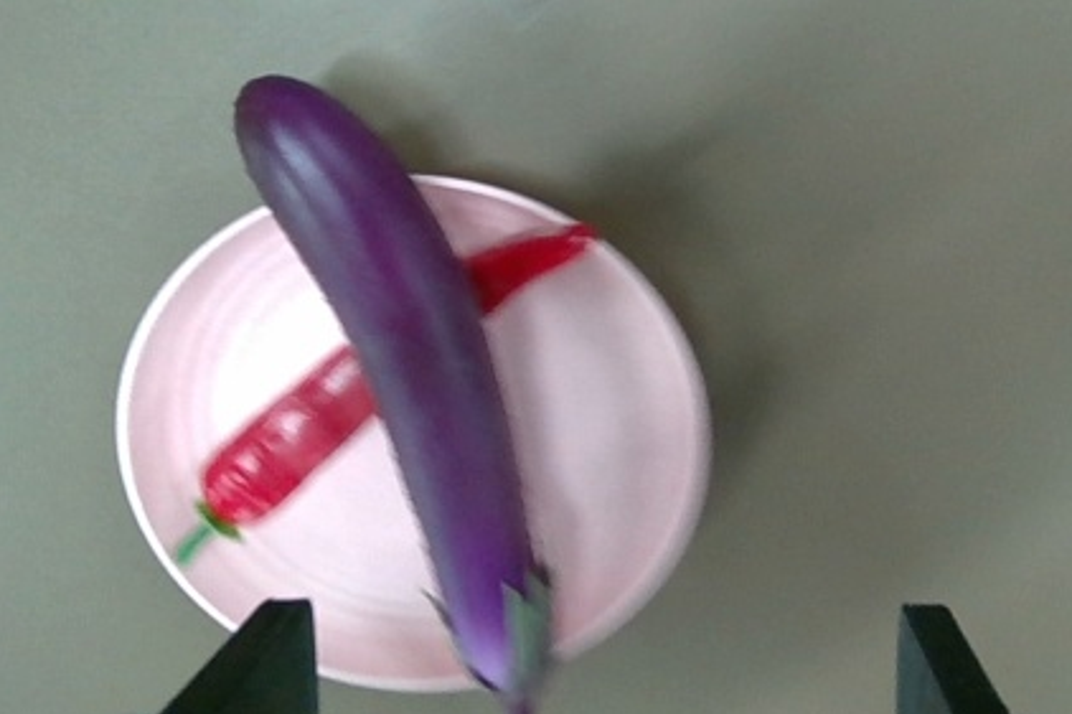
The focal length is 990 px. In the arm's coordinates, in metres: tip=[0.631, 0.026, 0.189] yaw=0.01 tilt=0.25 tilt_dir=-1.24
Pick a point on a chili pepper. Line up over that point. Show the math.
Chili pepper: pixel (301, 433)
Where the gripper would land: (599, 271)
Offset right in the image ≈ -0.099 m
Offset up in the image ≈ -0.046 m
Image right, in the arm's axes = (cos(yaw), sin(yaw)) = (cos(0.01), sin(0.01)) = (1.000, 0.010)
Image up, in the arm's axes = (-sin(yaw), cos(yaw)) = (-0.010, 1.000)
Move = offset right * image right + offset up * image up = -0.099 * (1.000, 0.010) + (-0.046) * (-0.010, 1.000) = (-0.099, -0.047) m
New position = tip + move = (0.631, 0.026) + (-0.099, -0.047) = (0.532, -0.021) m
Distance to move = sqrt((-0.099)^2 + (-0.047)^2) = 0.110 m
Lined up before moving (within 0.02 m)? 0.110 >= 0.02, so no
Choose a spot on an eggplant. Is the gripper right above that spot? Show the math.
Eggplant: pixel (407, 357)
Where the gripper would land: (599, 271)
Offset right in the image ≈ -0.056 m
Offset up in the image ≈ -0.007 m
Image right, in the arm's axes = (cos(yaw), sin(yaw)) = (cos(0.01), sin(0.01)) = (1.000, 0.010)
Image up, in the arm's axes = (-sin(yaw), cos(yaw)) = (-0.010, 1.000)
Move = offset right * image right + offset up * image up = -0.056 * (1.000, 0.010) + (-0.007) * (-0.010, 1.000) = (-0.056, -0.008) m
New position = tip + move = (0.631, 0.026) + (-0.056, -0.008) = (0.575, 0.018) m
Distance to move = sqrt((-0.056)^2 + (-0.008)^2) = 0.057 m
Lined up (within 0.02 m)? 0.057 >= 0.02, so no
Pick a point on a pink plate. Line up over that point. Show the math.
Pink plate: pixel (616, 445)
Where the gripper would land: (599, 271)
Offset right in the image ≈ 0.003 m
Offset up in the image ≈ -0.071 m
Image right, in the arm's axes = (cos(yaw), sin(yaw)) = (cos(0.01), sin(0.01)) = (1.000, 0.010)
Image up, in the arm's axes = (-sin(yaw), cos(yaw)) = (-0.010, 1.000)
Move = offset right * image right + offset up * image up = 0.003 * (1.000, 0.010) + (-0.071) * (-0.010, 1.000) = (0.004, -0.071) m
New position = tip + move = (0.631, 0.026) + (0.004, -0.071) = (0.635, -0.045) m
Distance to move = sqrt(0.004^2 + (-0.071)^2) = 0.071 m
Lined up before moving (within 0.02 m)? 0.071 >= 0.02, so no
